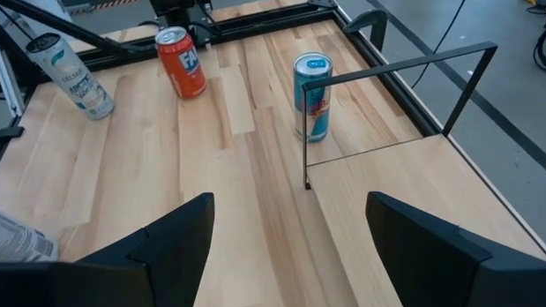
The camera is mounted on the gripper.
What's the extra depth of point (451, 96) beyond the blue can located at (313, 97) in centimetres?
Answer:
129.4
Which one is more distant from the lens: point (213, 256) or point (437, 5)?
Answer:
point (437, 5)
What depth does the camera see point (456, 275) at in centimetres?
Answer:
6.5
Point (110, 77) or point (529, 283), which one's closer?
Answer:
point (529, 283)
Length of the straight line joining point (529, 283) and the blue can located at (313, 97) in centimetres?
Answer:
36.0
More than 100 centimeters between the camera and point (208, 58)?
Answer:
no
Distance between point (208, 58) and point (451, 96) please
(in centimetres)
Answer:
158.4
Estimate the true distance between point (456, 275) and point (110, 77). (in centimetres)
Answer:
74.0
